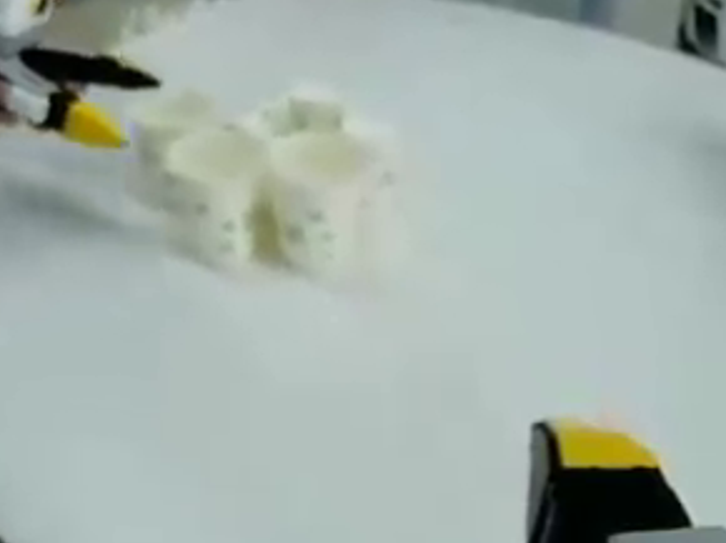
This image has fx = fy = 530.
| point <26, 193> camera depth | 44.2 cm |
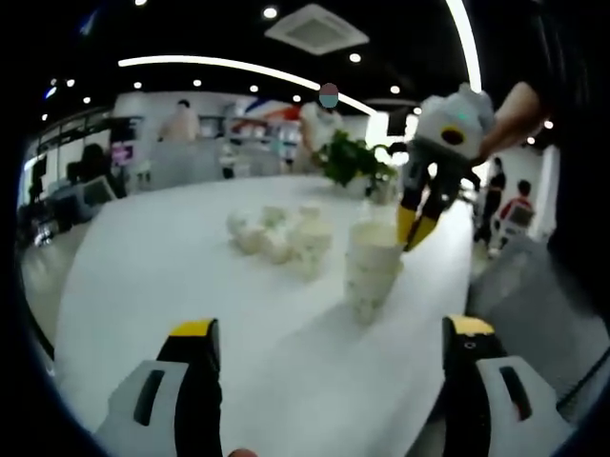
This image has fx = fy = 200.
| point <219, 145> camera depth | 98.6 cm |
